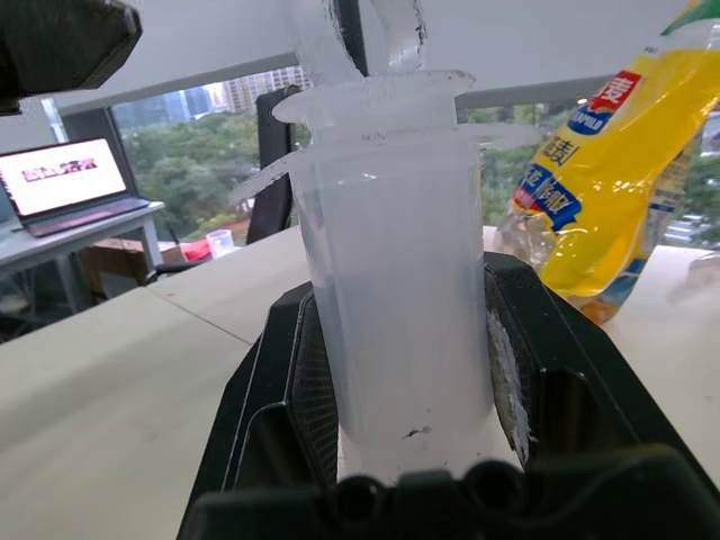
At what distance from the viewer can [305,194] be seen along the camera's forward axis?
0.077 metres

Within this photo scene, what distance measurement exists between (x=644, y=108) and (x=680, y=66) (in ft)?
0.085

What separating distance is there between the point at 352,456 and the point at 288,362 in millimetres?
32

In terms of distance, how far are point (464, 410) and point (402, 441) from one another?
13 mm

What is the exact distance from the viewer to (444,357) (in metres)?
0.080

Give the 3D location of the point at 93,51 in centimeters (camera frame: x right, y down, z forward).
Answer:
(-6.8, -5.8, 11.6)

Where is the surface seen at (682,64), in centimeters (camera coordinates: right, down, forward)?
(18.8, -11.7, 25.0)

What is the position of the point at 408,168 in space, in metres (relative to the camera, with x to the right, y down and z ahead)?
(0.009, -0.016, 0.071)

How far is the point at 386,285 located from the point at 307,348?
17 mm

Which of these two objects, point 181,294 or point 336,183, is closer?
point 336,183

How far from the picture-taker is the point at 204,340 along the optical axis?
0.421 meters

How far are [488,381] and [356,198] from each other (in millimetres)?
44

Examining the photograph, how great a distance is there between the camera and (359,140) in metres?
0.073

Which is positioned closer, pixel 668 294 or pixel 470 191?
pixel 470 191

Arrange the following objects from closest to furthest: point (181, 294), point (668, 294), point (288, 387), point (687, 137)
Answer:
point (288, 387), point (687, 137), point (668, 294), point (181, 294)

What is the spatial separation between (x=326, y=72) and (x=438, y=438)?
2.78 inches

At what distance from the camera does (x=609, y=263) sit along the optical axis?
0.276 m

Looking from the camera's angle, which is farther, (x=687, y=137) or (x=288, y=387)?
(x=687, y=137)

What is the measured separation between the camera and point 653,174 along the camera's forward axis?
26.0 cm

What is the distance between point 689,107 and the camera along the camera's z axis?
0.821ft

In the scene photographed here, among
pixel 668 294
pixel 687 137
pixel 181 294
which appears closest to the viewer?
pixel 687 137

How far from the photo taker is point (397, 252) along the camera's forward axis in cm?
7.4

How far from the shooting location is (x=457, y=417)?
83 millimetres
